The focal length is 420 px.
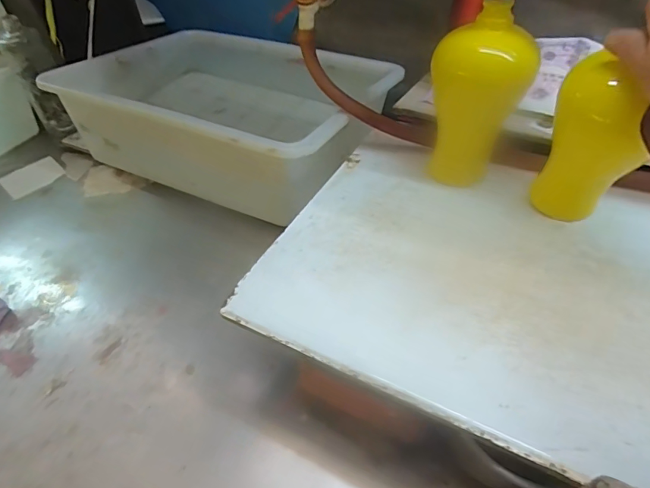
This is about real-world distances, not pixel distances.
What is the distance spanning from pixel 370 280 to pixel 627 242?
0.889 ft

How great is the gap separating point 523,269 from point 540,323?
0.209 feet

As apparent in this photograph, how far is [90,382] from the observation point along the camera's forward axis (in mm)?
477

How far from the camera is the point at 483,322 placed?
377 mm

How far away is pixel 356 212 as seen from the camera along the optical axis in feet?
1.64

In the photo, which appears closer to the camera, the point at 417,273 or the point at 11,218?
the point at 417,273

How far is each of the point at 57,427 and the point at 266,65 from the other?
0.68 metres

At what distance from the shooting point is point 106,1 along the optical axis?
707mm

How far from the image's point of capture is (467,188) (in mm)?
519

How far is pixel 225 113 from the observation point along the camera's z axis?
756 mm

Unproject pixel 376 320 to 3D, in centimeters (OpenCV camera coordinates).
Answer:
(4.7, 7.0, 38.6)

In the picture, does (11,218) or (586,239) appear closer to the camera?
(586,239)

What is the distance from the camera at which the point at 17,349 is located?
505 millimetres

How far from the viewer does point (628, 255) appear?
17.17 inches

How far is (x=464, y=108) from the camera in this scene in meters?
0.47

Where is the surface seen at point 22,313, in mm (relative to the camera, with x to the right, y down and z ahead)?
(-403, 92, 549)

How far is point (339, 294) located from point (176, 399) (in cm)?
22.6

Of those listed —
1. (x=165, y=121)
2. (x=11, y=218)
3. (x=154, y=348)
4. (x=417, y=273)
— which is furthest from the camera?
(x=11, y=218)

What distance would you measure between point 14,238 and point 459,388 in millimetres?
699

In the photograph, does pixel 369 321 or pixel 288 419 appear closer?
pixel 369 321

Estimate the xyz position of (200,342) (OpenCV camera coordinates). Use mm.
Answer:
(-154, 122, 518)

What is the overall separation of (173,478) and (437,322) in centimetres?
29.6

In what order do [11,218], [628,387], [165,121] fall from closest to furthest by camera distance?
[628,387] → [165,121] → [11,218]
